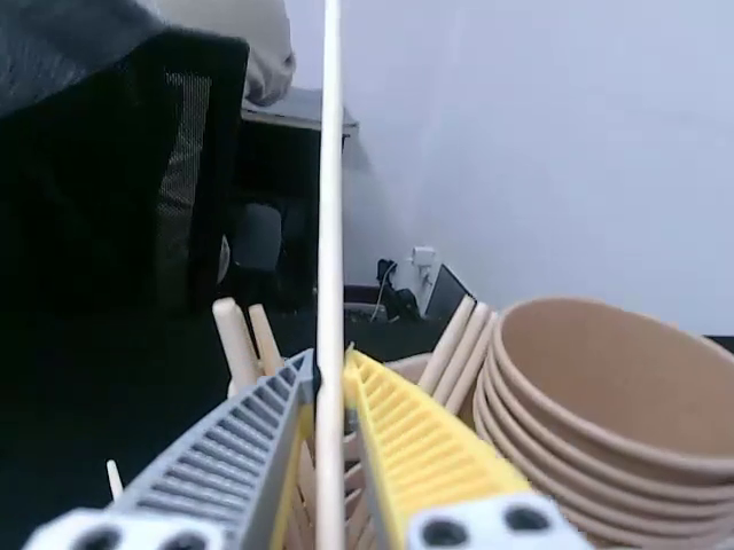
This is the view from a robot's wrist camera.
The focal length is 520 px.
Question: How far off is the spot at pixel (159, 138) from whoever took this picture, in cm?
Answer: Around 47.5 cm.

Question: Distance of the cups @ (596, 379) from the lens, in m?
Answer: Around 0.185 m.

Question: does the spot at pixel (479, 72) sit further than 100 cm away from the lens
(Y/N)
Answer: Y.

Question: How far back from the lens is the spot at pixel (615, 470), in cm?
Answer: Around 12.5 cm.

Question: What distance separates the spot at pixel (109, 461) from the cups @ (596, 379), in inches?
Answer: Around 10.4 in.

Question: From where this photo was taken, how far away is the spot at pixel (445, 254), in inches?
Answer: Around 55.1 in.

